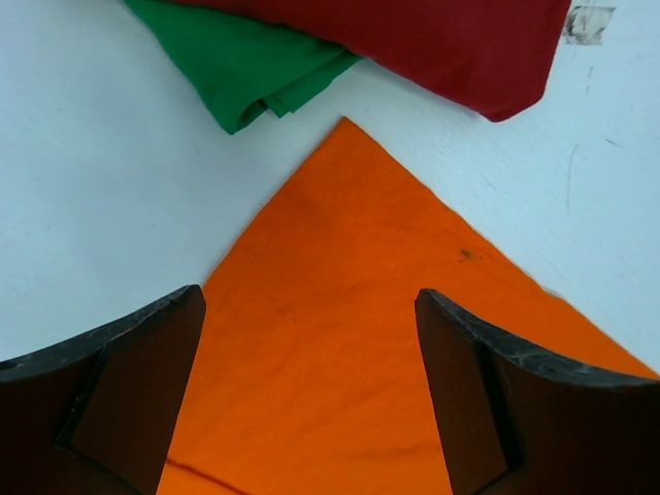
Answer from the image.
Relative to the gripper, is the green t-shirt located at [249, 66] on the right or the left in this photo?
left
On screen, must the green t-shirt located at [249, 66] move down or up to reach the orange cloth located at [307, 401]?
down
